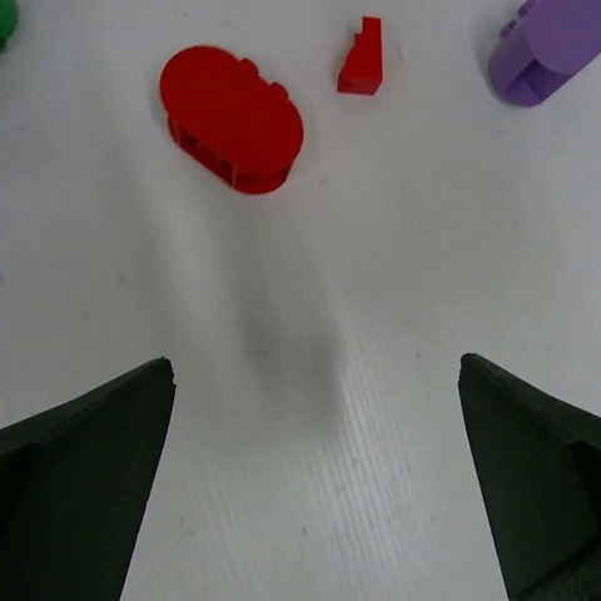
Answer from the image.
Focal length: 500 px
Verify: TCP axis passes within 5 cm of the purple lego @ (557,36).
no
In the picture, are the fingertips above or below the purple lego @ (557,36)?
below
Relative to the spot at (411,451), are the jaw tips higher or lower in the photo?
higher
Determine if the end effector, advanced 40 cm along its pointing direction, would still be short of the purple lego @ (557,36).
no
